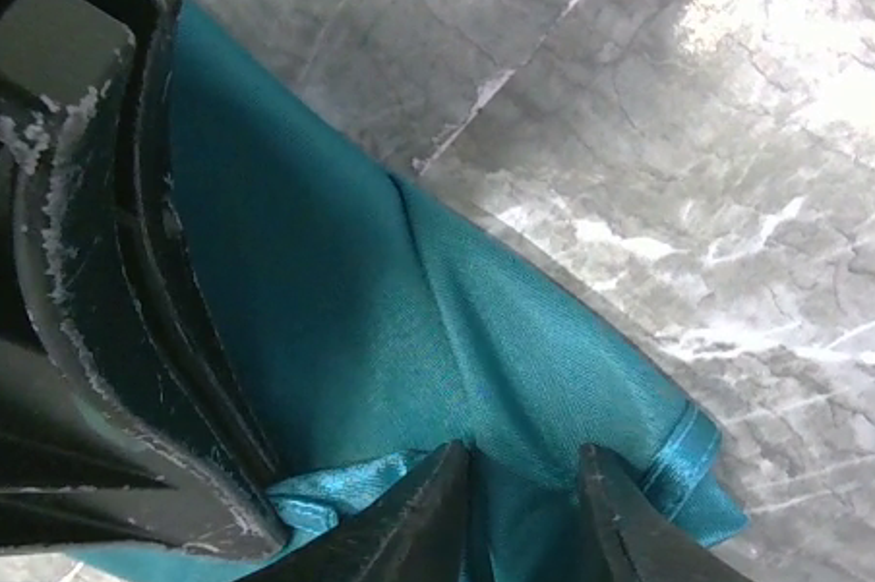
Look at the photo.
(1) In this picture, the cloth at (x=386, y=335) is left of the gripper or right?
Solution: left
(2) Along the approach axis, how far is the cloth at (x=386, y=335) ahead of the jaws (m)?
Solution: 0.020 meters
